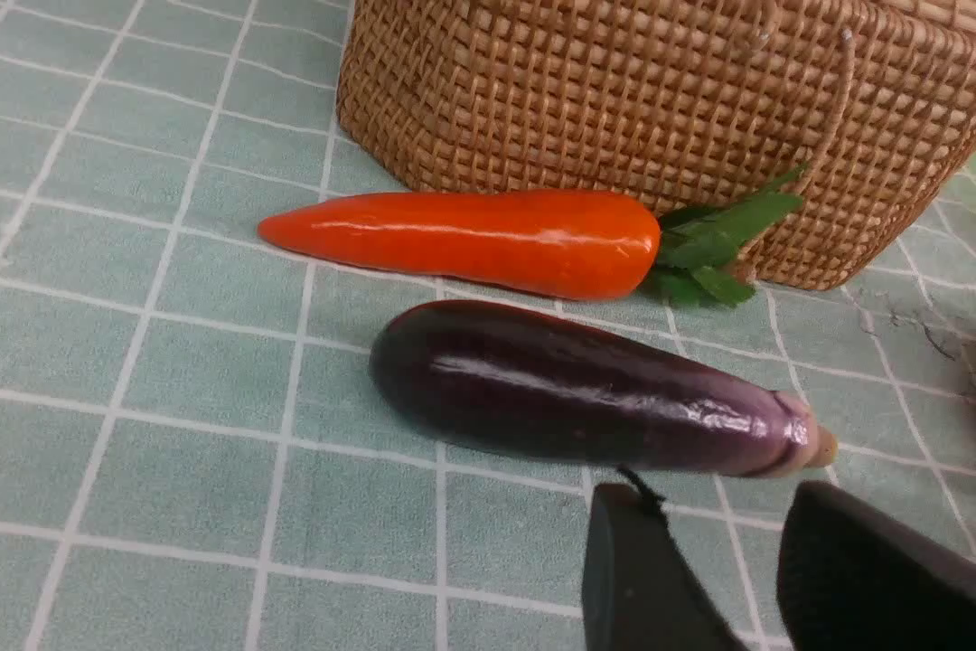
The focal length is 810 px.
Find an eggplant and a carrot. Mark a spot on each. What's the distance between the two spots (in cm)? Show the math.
Eggplant: pixel (587, 389), depth ≈ 22.7 cm
Carrot: pixel (470, 240), depth ≈ 27.8 cm
Gap across the image ≈ 5.5 cm
Depth gap = 27.8 − 22.7 = 5.1 cm
Total distance = √(gap across the image² + depth gap²) = √(5.5² + 5.1²) = 7.5 cm
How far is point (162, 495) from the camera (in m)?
0.210
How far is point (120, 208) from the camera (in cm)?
27.7
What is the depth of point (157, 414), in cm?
22.6
